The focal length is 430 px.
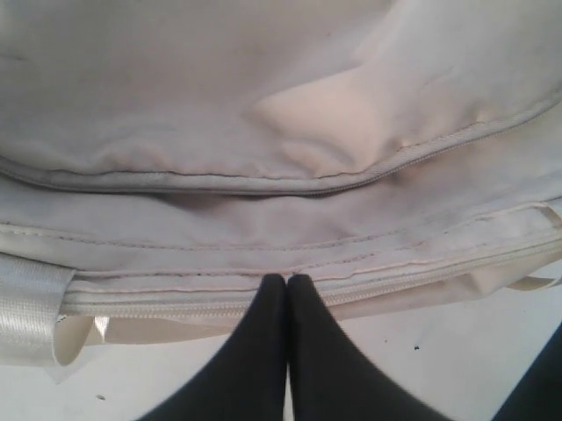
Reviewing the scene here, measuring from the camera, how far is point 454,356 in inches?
12.09

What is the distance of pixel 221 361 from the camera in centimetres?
7.6

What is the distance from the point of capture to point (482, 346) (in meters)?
0.311

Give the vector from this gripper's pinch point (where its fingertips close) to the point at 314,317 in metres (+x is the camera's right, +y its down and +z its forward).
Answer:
(0.006, -0.005, -0.028)

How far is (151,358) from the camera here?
10.60 inches

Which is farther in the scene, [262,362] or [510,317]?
[510,317]

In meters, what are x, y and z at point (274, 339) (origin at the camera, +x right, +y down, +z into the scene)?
(-0.001, 0.029, 0.084)

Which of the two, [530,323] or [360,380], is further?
[530,323]

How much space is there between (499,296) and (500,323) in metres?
0.019

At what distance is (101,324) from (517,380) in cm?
28.5

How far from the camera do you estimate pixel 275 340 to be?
0.084m

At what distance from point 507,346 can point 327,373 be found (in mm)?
300

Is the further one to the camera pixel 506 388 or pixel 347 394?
pixel 506 388

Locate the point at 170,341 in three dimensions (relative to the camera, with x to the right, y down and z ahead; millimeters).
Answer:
(-67, 92, 267)

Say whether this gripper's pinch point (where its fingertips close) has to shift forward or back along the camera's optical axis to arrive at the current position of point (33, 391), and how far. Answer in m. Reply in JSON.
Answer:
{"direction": "forward", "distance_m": 0.136}

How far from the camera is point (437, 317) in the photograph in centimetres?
30.9

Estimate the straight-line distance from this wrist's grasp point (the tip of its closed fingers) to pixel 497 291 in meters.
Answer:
0.258

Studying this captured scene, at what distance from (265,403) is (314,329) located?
0.025 meters

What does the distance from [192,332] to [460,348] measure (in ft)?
0.615

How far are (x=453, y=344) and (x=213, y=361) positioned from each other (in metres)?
0.279

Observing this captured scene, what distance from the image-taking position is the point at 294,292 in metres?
0.103

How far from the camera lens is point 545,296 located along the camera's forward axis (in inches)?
12.78

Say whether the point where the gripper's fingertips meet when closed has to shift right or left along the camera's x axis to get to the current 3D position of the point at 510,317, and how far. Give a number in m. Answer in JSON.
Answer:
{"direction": "right", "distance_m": 0.166}

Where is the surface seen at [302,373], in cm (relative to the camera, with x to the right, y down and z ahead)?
(0.4, 3.2, 7.6)

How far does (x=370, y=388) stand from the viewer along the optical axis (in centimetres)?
6.7
